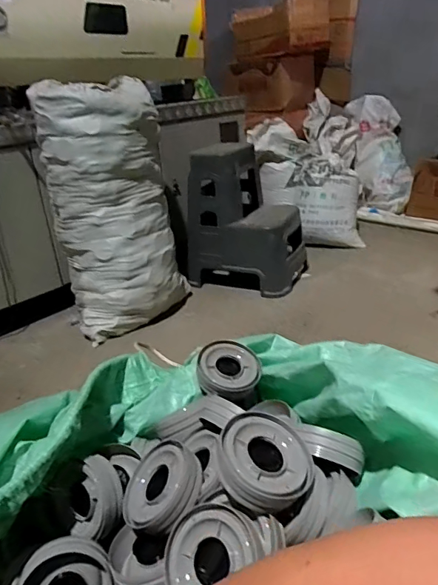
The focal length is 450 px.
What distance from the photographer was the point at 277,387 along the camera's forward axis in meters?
1.16

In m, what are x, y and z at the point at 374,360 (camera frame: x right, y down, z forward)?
(0.352, 0.155, 1.014)

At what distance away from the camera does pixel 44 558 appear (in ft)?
2.52

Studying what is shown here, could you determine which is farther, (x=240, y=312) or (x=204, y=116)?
(x=204, y=116)

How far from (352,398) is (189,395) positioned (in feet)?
1.66

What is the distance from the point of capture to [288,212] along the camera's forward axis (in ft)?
7.32

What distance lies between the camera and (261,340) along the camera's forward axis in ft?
4.38

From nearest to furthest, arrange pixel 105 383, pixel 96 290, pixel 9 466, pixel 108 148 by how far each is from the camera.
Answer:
pixel 9 466 < pixel 105 383 < pixel 108 148 < pixel 96 290

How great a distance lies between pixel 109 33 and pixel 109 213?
3.309ft

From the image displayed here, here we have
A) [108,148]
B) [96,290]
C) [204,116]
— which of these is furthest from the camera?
[204,116]

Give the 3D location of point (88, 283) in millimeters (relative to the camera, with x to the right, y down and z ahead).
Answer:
(-537, -38, 1839)

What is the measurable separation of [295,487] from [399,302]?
5.348 feet

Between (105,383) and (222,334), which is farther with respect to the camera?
(222,334)

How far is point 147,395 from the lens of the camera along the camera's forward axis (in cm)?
116.8

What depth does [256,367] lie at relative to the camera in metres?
1.13

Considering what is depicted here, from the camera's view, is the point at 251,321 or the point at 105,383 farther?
the point at 251,321

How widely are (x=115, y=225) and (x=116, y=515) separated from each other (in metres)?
1.16

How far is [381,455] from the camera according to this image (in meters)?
0.86

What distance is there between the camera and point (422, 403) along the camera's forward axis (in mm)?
695

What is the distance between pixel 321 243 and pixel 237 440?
85.74 inches

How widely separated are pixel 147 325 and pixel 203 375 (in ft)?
3.15

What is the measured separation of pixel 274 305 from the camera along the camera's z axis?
7.328 feet

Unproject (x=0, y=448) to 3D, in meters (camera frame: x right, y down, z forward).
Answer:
(-0.420, 0.299, 0.859)
